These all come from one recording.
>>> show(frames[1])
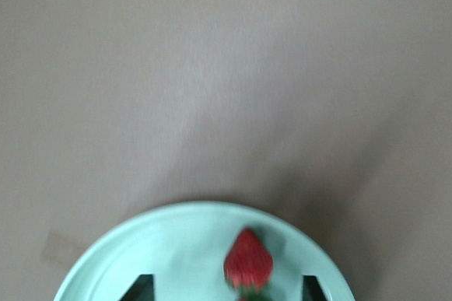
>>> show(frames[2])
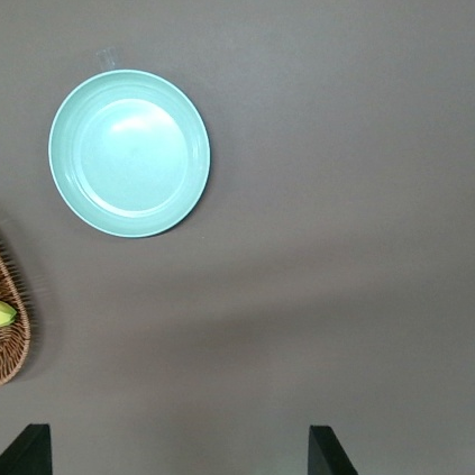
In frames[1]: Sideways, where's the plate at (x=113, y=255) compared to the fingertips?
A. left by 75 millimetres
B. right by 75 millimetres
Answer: A.
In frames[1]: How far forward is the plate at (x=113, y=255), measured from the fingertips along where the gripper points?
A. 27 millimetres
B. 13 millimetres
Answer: A.
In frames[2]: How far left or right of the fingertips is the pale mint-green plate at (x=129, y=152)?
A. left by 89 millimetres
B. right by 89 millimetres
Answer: A.
